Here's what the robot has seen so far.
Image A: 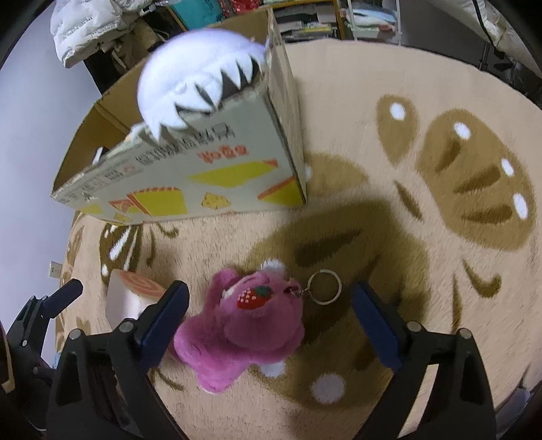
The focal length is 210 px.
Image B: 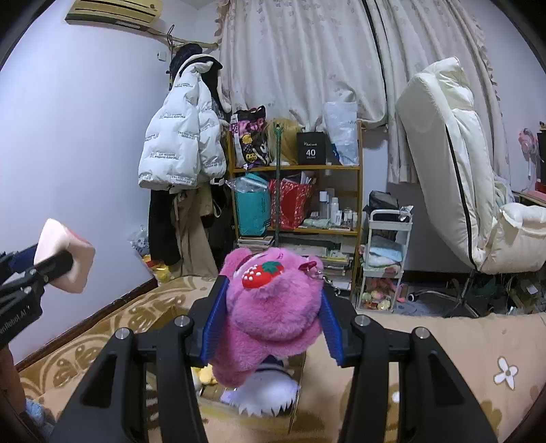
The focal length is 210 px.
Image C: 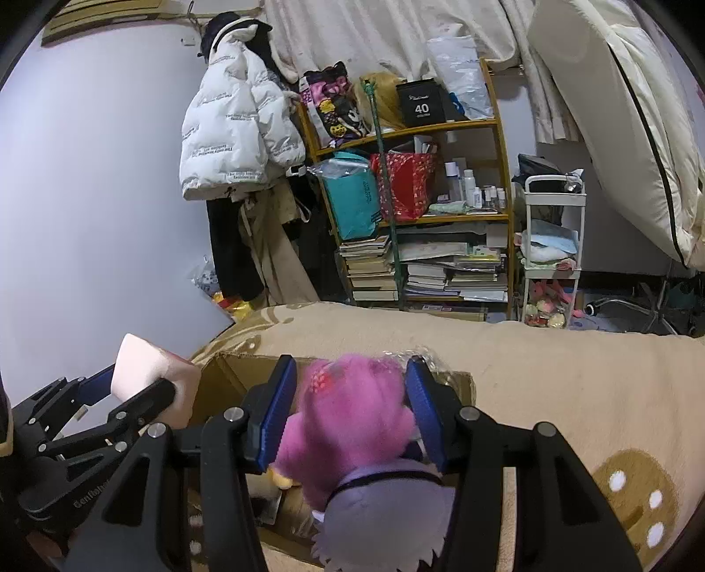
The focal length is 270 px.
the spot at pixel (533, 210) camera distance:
80.6 cm
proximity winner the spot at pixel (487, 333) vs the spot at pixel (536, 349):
The spot at pixel (536, 349)
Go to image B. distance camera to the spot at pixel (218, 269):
127.7 cm
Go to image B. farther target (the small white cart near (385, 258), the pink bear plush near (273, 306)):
The small white cart
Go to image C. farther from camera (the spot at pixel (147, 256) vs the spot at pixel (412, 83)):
The spot at pixel (147, 256)
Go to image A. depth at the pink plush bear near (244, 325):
10.5 cm
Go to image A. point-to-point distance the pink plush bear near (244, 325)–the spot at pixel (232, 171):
8.5 cm
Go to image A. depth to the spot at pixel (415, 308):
11.2 cm
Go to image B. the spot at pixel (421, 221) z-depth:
106.7 cm
